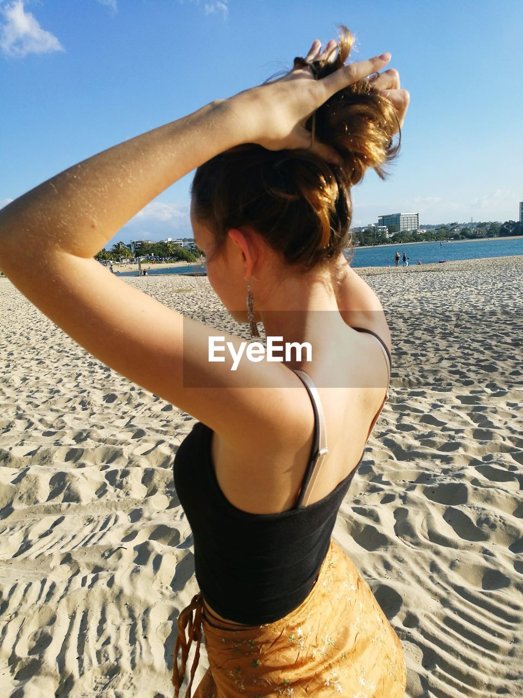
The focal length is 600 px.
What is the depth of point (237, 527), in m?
0.62
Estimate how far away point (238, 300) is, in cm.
74.5
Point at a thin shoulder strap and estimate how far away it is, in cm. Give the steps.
Pixel: (316, 441)
Edges: (305, 506), (309, 376)
Span in the image = √((309 − 305)² + (506 − 376)²) = 130 px
Actual span ≈ 12.7 cm
Depth = focal length × actual span ÷ span in the image = 600 × 12.7 ÷ 130 = 58.6 cm
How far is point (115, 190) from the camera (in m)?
0.54
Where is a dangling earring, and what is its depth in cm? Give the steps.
Pixel: (251, 313)
Edges: (247, 281), (254, 336)
Span in the image = √((254 − 247)² + (336 − 281)²) = 55 px
Actual span ≈ 7.4 cm
Depth = focal length × actual span ÷ span in the image = 600 × 7.4 ÷ 55 = 80.7 cm
